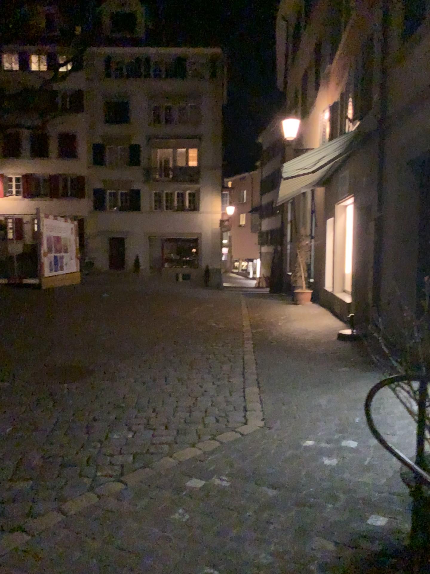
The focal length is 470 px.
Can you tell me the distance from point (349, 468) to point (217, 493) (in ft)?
2.83

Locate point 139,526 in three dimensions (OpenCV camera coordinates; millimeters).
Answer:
(-388, 1269, 2441)

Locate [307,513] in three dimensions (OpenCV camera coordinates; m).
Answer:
(0.49, 1.24, 2.52)

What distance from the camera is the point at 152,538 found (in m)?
2.35

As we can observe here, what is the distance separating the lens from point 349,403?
4133 mm

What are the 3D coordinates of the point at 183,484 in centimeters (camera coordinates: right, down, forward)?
(-18, 123, 286)

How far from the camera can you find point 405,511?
8.12ft

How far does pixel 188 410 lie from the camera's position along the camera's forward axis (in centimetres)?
411

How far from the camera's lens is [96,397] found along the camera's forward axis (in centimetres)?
443

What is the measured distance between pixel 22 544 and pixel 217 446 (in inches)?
56.5

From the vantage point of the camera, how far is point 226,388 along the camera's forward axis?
472 cm

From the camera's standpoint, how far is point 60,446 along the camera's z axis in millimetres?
3439

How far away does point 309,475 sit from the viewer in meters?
2.91

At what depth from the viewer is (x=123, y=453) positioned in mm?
3305
